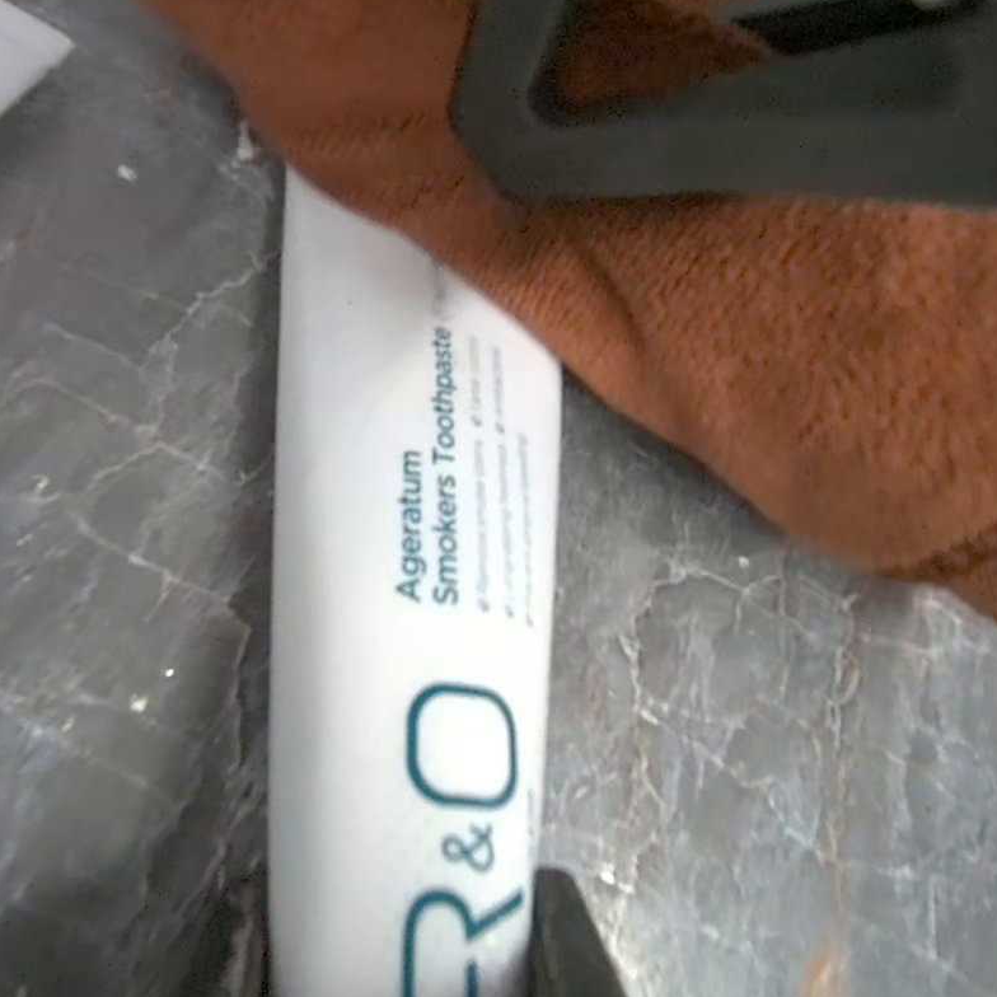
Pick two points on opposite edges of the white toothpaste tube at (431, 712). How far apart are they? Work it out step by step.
Real size: about 3.1 cm
Edges: (270, 709), (545, 715)
Apparent size = sqrt((545 - 270)^2 + (715 - 709)^2) = 275 px
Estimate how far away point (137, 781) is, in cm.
9.9
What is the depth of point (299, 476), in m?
0.108
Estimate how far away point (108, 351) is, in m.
0.115
